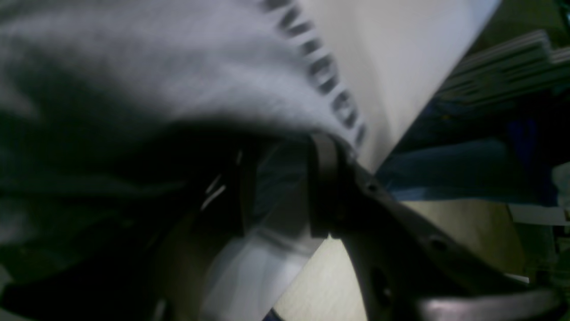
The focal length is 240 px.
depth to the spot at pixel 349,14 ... 0.229 m
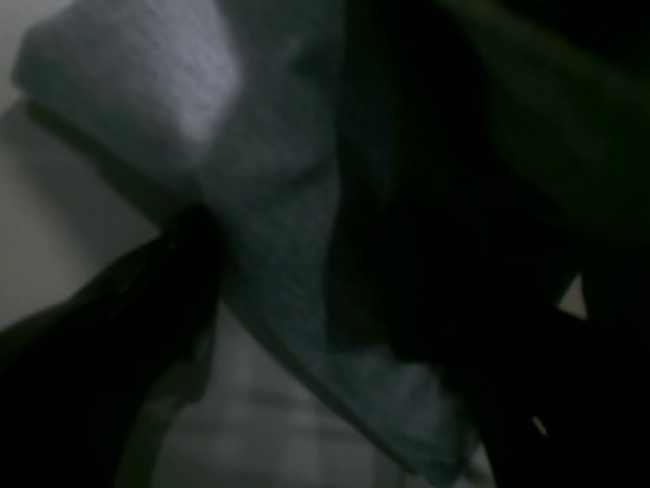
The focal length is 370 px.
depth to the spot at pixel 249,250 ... 0.102 m
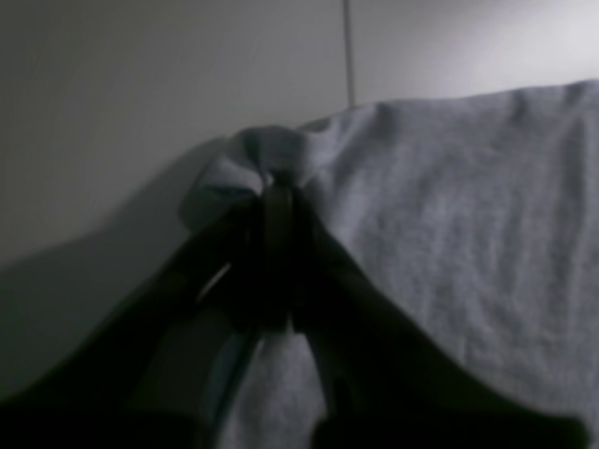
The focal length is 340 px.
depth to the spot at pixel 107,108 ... 0.099 m
